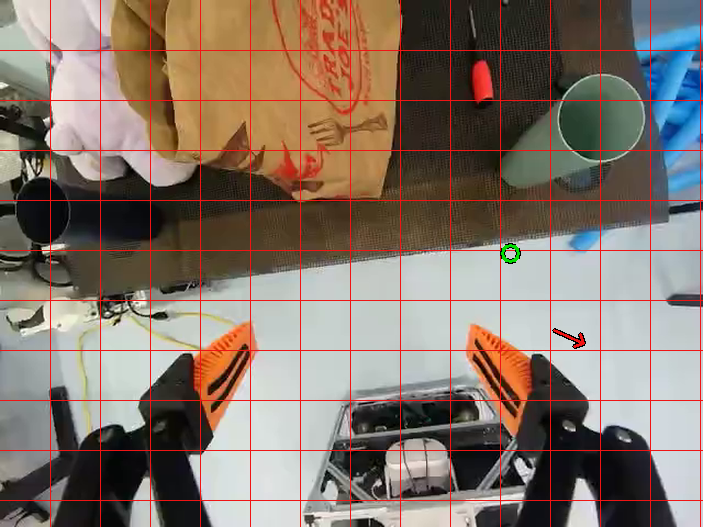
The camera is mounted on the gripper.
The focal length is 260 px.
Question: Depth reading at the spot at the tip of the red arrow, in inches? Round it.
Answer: approximately 41 inches

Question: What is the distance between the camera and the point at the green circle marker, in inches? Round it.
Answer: approximately 41 inches

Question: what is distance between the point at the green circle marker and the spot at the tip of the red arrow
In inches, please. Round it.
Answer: approximately 18 inches

